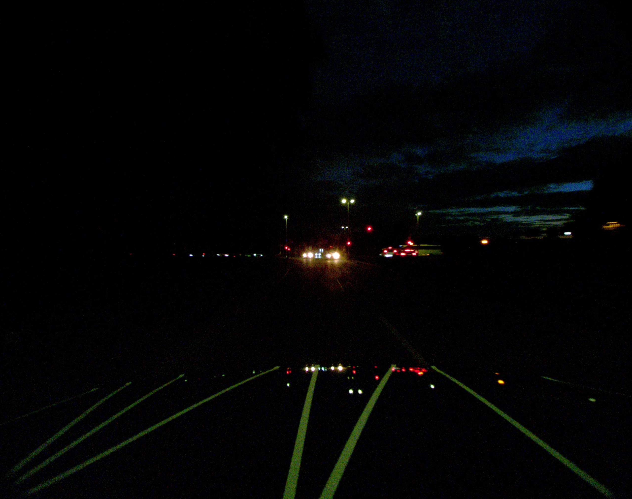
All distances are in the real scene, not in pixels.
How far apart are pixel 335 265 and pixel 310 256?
2337 cm

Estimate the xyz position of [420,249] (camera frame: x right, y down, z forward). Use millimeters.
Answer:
(29467, 4, 63460)

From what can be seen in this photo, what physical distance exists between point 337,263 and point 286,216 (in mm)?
40525

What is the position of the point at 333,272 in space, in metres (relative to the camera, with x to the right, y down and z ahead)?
(1.21, 1.57, 15.39)

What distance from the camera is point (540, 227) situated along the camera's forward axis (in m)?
67.1

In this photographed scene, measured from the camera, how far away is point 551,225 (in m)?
63.5

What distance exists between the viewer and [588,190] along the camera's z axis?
1213 inches

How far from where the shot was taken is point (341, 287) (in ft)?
31.5

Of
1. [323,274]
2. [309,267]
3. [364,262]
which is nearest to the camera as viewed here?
[323,274]

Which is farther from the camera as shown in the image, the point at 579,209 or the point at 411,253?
the point at 579,209

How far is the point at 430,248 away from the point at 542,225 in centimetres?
3453

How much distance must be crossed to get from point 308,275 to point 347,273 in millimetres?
2500

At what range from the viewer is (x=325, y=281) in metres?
11.7

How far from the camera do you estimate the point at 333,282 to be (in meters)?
10.9

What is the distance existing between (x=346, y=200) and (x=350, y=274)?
106 ft

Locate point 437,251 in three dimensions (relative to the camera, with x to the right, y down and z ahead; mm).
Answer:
(34209, 552, 63272)

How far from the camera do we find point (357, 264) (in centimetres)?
2155

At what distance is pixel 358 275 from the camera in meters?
13.3

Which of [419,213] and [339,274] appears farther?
[419,213]

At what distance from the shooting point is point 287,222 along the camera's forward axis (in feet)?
207

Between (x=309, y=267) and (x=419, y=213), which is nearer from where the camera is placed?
(x=309, y=267)

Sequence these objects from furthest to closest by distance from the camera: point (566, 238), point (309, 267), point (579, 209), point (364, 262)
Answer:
point (566, 238) > point (579, 209) > point (364, 262) > point (309, 267)

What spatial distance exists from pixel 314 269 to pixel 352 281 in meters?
8.05
